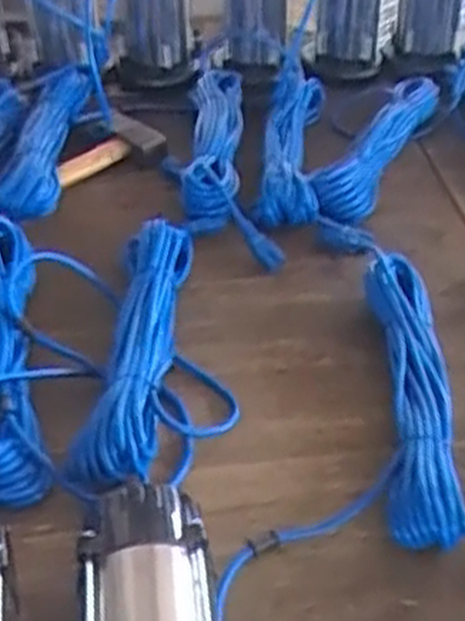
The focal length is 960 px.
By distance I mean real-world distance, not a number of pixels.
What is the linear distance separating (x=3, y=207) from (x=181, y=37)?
422 mm

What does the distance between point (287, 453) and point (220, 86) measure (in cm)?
62.8

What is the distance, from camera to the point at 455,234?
3.618 ft

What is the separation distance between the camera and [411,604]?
2.330 ft

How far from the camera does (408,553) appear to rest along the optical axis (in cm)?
73.7

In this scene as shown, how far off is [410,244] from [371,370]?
261mm

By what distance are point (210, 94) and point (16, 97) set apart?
0.246 m

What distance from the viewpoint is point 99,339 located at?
1002 mm

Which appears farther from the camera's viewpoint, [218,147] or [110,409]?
[218,147]

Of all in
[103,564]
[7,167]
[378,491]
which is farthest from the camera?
[7,167]

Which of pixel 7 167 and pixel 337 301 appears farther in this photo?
pixel 7 167

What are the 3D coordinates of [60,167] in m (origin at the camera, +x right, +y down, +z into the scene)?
(-0.202, -0.168, 1.169)

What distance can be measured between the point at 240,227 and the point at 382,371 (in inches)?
10.37

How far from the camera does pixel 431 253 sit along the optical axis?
1.072 metres

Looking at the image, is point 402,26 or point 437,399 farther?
point 402,26

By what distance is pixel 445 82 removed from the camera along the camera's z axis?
1301 millimetres

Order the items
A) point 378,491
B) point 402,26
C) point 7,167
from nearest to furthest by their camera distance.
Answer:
point 378,491, point 7,167, point 402,26

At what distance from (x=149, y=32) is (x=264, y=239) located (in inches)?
16.94

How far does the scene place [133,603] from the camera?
2.087 feet

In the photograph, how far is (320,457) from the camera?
818mm

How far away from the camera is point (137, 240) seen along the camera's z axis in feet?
3.401

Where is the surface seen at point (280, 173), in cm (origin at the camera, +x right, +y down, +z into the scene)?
(5.4, -15.4, 109.1)

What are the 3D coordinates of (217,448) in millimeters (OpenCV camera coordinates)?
(-13, 120, 836)
